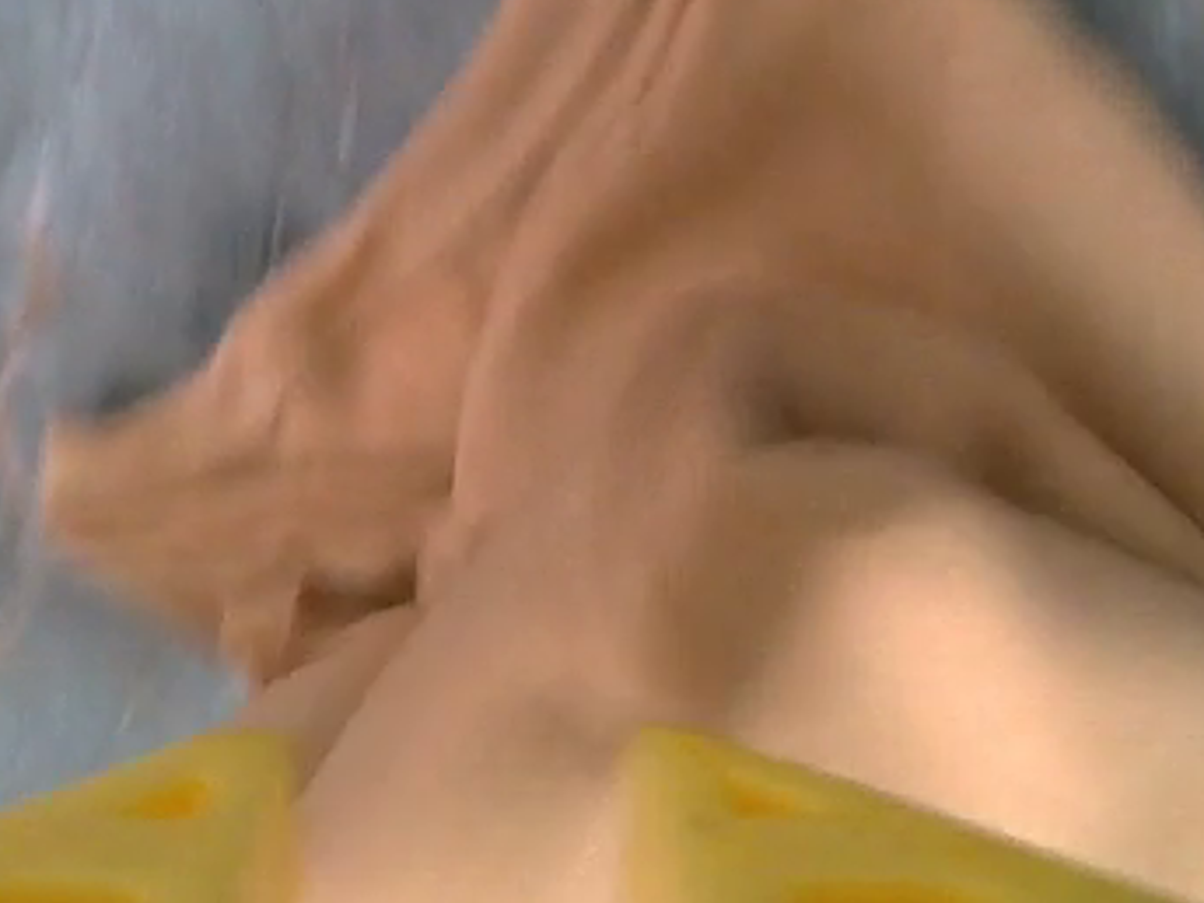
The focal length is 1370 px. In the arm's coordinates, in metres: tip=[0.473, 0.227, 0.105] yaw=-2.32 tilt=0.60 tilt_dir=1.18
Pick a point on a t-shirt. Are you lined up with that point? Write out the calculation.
T-shirt: pixel (901, 502)
Where the gripper would land, going straight down: (843, 254)
Offset right in the picture ≈ 0.014 m
Offset up in the picture ≈ -0.015 m
Picture right, in the arm's axes = (cos(yaw), sin(yaw)) = (cos(-2.32), sin(-2.32)) = (-0.681, -0.732)
Picture up, in the arm's axes = (-sin(yaw), cos(yaw)) = (0.732, -0.681)
Move = offset right · picture right + offset up · picture up = 0.014 · (-0.681, -0.732) + (-0.015) · (0.732, -0.681) = (-0.021, 0.000) m
New position = tip + move = (0.473, 0.227) + (-0.021, 0.000) = (0.452, 0.227) m
Length of the move = √((-0.021)² + 0.000²) = 0.021 m
Lined up (within 0.02 m)? 0.021 ≥ 0.02, so no
